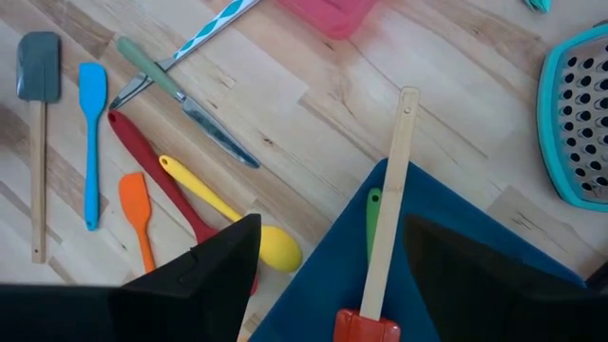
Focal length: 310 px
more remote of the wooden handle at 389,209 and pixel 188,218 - Pixel 188,218.
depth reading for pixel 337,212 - 12.9 inches.
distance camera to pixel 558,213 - 11.2 inches.
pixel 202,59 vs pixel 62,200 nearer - Pixel 202,59.
